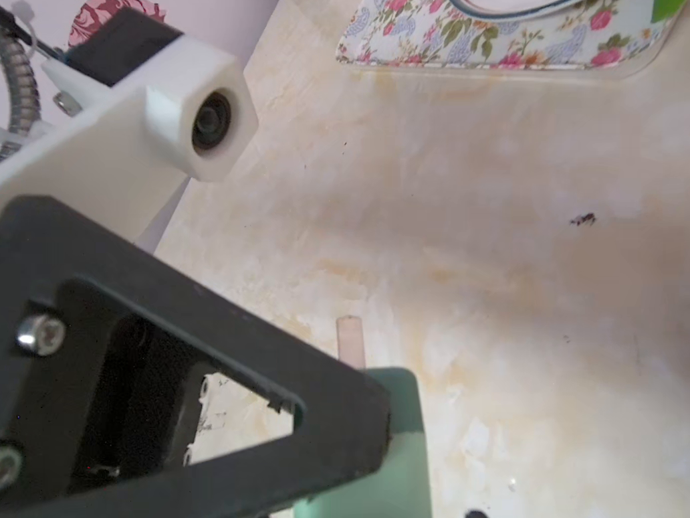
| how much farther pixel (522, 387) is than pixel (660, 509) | 0.054 metres |
